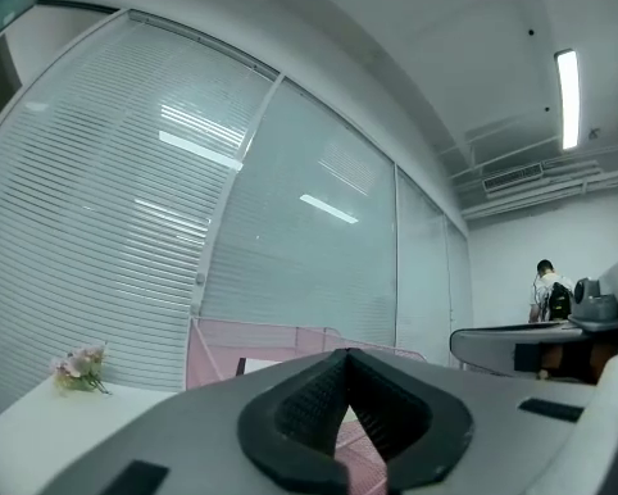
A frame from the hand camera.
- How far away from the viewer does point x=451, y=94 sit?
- About 153.7 centimetres
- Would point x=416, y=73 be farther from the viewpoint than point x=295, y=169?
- Yes
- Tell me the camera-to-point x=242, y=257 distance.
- About 72.9 centimetres
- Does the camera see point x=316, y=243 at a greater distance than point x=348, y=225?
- No
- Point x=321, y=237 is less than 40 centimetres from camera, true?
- No
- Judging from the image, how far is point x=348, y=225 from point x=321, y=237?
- About 21.7 centimetres
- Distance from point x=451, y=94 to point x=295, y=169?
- About 231.8 centimetres
